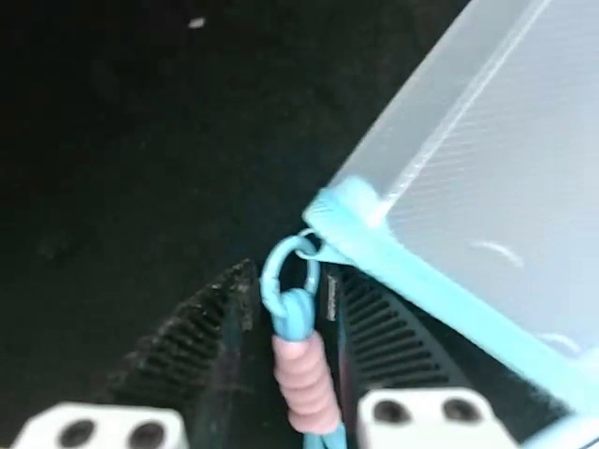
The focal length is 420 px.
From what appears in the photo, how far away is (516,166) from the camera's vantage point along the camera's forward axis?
0.13 m

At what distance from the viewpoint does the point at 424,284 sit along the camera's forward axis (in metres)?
0.12

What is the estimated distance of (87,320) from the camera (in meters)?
0.12

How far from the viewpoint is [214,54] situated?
112 mm

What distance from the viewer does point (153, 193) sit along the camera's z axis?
4.65 inches

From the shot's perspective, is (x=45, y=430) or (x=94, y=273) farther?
(x=94, y=273)

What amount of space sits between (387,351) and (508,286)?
67mm

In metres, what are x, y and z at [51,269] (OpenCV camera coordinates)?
(-0.068, 0.014, 0.120)

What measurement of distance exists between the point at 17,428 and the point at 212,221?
0.09 m

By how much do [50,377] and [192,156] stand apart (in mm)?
79

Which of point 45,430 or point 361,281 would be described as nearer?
point 45,430

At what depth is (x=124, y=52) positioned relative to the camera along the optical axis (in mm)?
109

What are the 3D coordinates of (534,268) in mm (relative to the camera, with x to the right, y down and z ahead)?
(78, 16, 138)

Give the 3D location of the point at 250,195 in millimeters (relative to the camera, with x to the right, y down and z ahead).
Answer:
(-13, -6, 121)

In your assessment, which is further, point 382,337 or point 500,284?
point 500,284

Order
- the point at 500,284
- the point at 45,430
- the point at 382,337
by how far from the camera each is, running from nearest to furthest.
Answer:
1. the point at 45,430
2. the point at 382,337
3. the point at 500,284

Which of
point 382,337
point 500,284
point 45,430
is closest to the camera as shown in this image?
point 45,430

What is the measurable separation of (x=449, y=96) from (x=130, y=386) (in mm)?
108

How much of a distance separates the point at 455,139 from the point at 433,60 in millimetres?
23

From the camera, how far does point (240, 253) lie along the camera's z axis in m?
0.12

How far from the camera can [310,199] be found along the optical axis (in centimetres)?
12.4

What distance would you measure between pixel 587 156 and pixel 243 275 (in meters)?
0.11

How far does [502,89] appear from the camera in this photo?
122 millimetres
